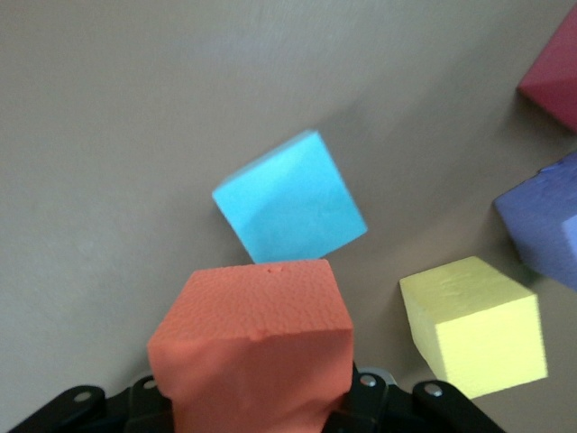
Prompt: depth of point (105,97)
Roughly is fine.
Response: about 0.21 m

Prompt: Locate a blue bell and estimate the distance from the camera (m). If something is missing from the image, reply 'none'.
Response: none

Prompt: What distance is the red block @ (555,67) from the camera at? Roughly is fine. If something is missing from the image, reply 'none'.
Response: about 0.20 m

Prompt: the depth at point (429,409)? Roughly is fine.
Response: about 0.10 m

